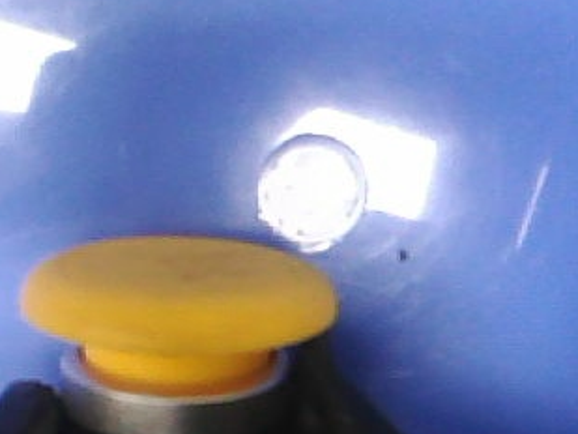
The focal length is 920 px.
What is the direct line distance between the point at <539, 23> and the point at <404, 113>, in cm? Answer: 2 cm
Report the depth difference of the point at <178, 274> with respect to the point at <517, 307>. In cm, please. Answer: -2 cm
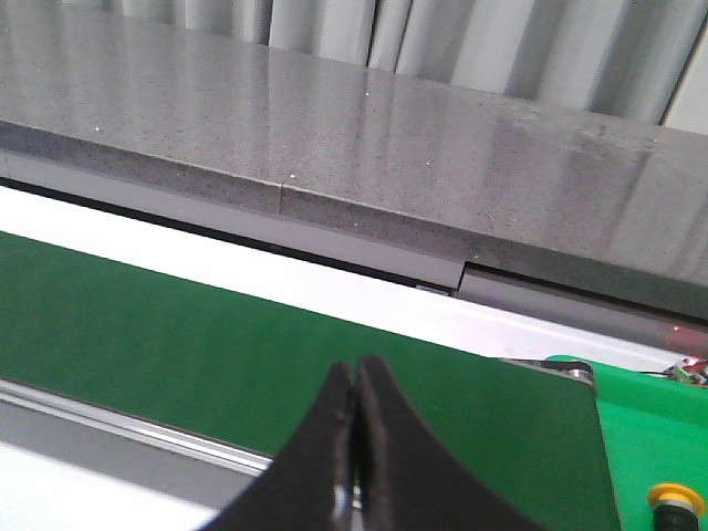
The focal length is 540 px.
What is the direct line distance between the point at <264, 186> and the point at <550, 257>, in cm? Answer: 31 cm
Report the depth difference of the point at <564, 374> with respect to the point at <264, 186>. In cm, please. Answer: -15 cm
